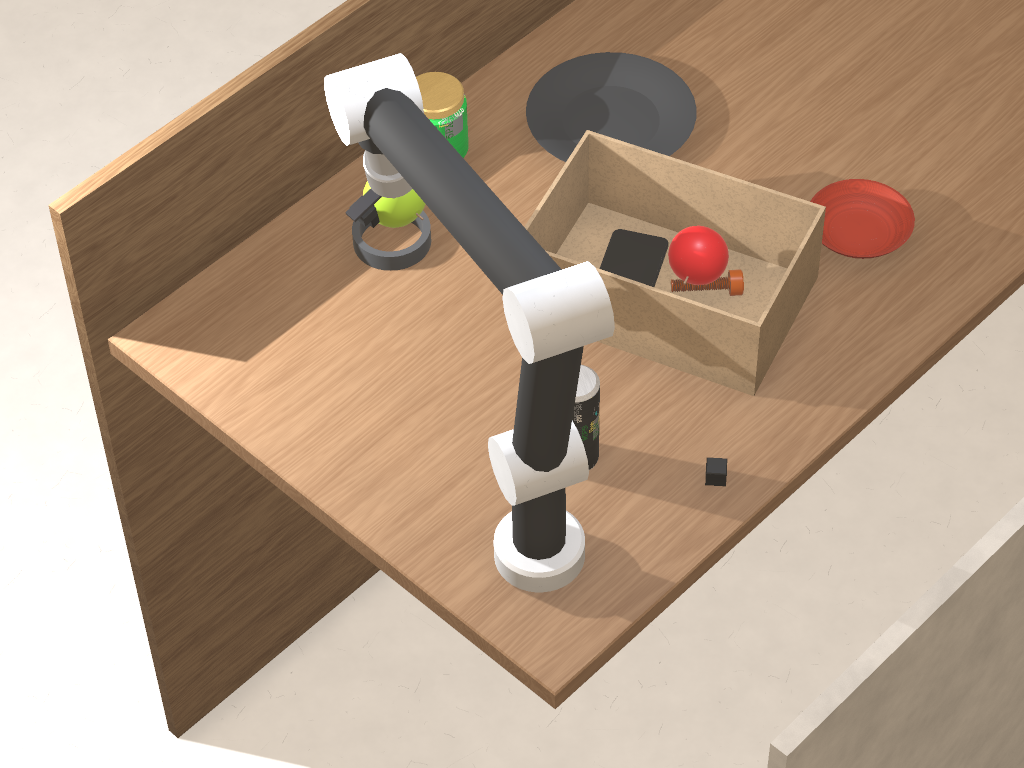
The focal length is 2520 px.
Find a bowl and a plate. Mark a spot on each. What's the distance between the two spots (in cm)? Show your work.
Bowl: at (864, 218), depth: about 302.7 cm
Plate: at (611, 104), depth: about 315.9 cm
Difference across the image: about 33.5 cm
Depth difference = 315.9 - 302.7 = 13.2 cm
Distance = sqrt(difference across the image^2 + depth difference^2) = sqrt(33.5^2 + 13.2^2) = 36.0 cm
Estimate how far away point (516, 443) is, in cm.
253.3
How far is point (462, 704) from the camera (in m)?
3.657
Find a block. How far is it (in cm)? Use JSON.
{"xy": [716, 471], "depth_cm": 276.3}
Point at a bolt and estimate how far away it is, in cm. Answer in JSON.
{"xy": [721, 283], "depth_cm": 294.0}
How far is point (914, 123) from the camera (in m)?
3.134
